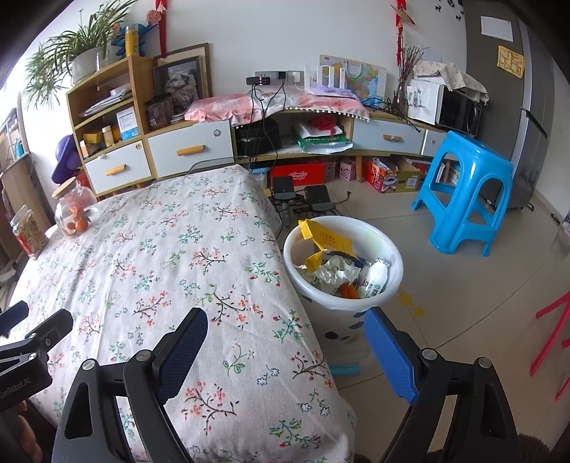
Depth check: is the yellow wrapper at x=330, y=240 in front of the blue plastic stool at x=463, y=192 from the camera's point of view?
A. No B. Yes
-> B
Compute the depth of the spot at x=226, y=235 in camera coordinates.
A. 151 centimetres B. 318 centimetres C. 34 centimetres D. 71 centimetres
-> C
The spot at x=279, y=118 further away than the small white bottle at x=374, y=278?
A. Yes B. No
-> A
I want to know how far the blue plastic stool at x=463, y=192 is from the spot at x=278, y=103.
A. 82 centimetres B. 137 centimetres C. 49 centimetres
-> A
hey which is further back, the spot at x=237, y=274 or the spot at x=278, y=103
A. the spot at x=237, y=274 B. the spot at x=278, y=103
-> B
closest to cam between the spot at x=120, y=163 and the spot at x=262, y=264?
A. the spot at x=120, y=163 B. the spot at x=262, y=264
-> B
